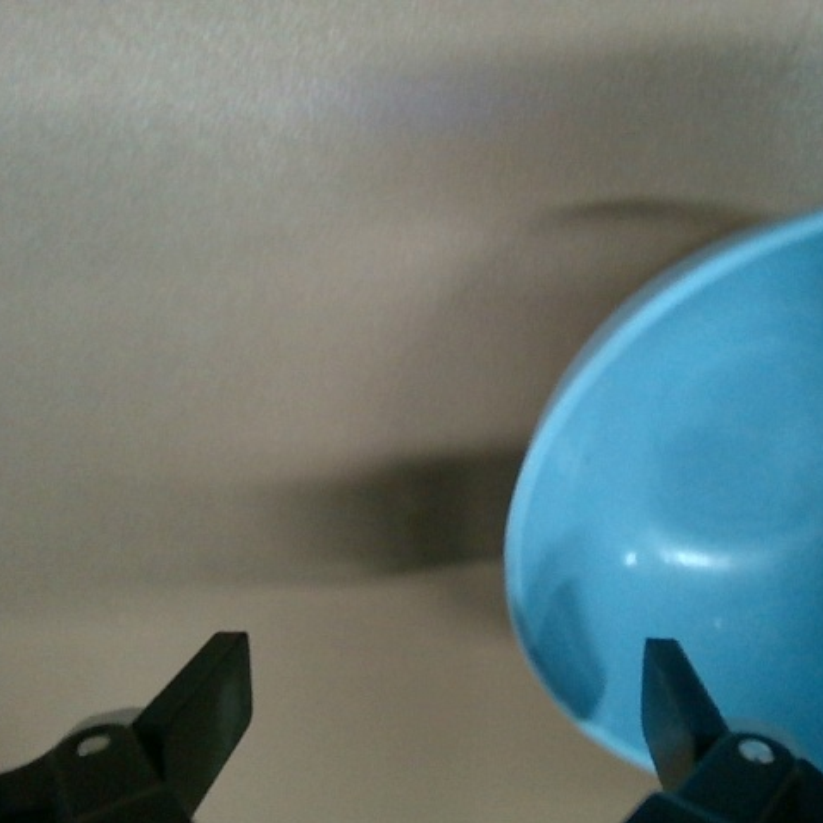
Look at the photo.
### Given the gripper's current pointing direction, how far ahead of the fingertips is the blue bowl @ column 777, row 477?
approx. 1.9 centimetres

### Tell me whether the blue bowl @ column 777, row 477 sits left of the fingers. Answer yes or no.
no

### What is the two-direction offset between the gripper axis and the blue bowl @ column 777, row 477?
8.8 centimetres right, then 4.5 centimetres up

